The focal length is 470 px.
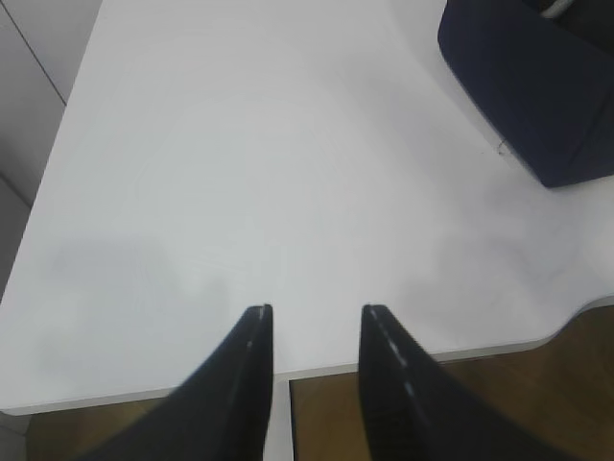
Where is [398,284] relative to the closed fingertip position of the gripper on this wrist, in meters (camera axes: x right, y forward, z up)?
(0.068, 0.247, -0.019)

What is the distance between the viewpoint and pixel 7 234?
87.6 cm

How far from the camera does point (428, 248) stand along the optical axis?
0.383 m

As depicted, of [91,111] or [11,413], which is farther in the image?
[91,111]

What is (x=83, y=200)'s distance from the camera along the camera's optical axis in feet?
1.467

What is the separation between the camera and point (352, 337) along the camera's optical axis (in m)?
0.346

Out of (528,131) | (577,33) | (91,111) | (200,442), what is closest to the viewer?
(200,442)

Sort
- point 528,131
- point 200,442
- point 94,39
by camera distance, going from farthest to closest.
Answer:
point 94,39 → point 528,131 → point 200,442

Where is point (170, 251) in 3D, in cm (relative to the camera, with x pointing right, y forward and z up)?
(-11.7, 40.4, -3.1)

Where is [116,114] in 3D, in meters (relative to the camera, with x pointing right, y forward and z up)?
(-0.209, 0.520, 0.110)

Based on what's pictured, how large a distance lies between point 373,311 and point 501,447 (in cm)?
5.0

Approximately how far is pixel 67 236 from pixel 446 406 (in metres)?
0.420

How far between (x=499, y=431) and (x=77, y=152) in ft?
1.659

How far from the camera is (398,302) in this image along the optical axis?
1.175 ft

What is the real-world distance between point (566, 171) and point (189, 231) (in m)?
0.314

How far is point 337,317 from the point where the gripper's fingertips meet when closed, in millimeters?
241

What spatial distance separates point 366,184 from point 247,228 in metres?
0.113

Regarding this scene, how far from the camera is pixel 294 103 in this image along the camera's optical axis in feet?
1.657

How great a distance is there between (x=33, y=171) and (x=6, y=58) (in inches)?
9.50

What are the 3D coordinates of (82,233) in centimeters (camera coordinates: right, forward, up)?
(-20.0, 42.3, -1.7)

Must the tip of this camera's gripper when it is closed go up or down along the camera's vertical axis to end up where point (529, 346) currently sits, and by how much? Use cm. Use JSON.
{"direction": "down", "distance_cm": 5.8}

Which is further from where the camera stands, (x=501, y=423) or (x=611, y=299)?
(x=611, y=299)

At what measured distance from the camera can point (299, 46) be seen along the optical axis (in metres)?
0.566

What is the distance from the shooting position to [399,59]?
1.747 feet

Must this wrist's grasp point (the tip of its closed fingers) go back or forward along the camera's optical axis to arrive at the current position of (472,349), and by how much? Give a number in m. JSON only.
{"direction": "forward", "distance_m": 0.214}

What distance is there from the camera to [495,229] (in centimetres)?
38.7

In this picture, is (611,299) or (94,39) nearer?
(611,299)
